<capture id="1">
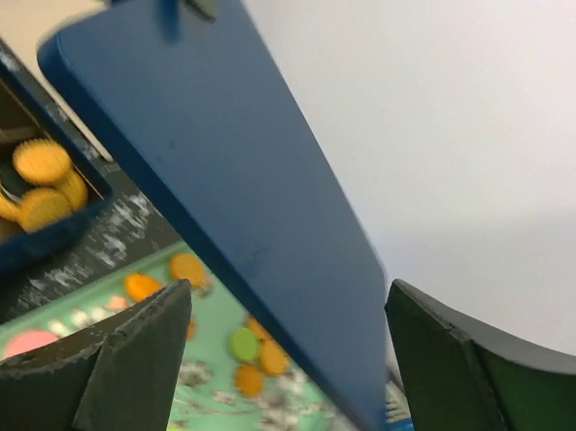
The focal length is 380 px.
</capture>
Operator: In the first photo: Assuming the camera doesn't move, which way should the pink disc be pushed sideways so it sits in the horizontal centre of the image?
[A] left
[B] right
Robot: B
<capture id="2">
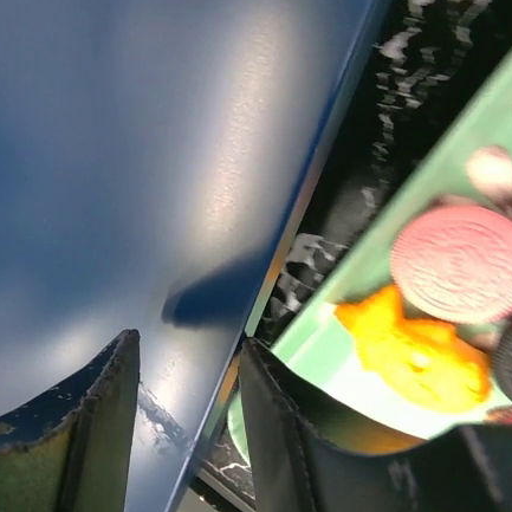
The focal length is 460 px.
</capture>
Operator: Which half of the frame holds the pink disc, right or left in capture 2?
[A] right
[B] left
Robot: A
